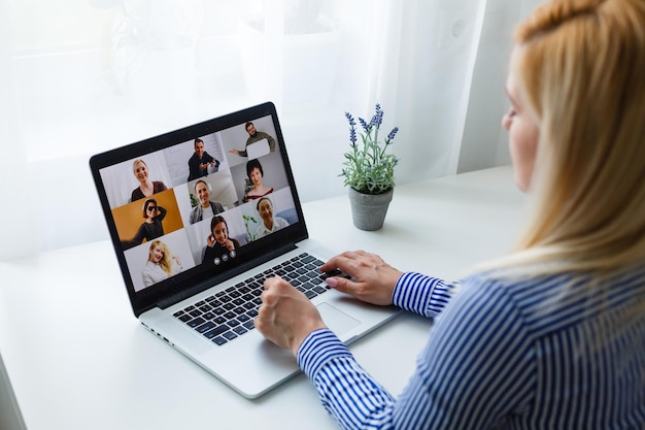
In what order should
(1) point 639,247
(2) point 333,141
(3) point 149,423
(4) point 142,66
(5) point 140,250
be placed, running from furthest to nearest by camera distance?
(2) point 333,141, (4) point 142,66, (5) point 140,250, (3) point 149,423, (1) point 639,247

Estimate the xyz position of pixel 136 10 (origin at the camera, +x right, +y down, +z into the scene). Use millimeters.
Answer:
(-305, -334, 1196)

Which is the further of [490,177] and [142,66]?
[490,177]

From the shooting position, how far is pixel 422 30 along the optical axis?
1.47 meters

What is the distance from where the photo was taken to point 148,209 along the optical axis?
3.39 ft

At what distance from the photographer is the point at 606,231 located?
0.64m

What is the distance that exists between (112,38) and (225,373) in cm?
60

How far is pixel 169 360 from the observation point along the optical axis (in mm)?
965

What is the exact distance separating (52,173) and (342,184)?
1.91ft

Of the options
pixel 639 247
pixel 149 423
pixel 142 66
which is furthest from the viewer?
pixel 142 66

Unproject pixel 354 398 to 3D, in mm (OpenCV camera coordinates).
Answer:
(37, 211, 839)

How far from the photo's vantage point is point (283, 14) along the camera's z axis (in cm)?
132

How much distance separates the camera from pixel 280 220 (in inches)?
47.1

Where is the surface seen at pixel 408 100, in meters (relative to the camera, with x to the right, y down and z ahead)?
(0.18, -0.24, 1.50)

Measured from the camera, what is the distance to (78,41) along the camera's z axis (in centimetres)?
118

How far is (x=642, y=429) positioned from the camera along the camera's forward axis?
731mm

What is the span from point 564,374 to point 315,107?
2.92ft

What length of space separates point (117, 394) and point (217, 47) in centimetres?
66

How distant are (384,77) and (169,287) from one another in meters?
0.64

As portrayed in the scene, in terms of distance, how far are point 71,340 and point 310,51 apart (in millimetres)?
694

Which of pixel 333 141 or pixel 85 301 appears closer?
pixel 85 301

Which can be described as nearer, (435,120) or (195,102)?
(195,102)

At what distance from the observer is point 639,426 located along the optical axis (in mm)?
728
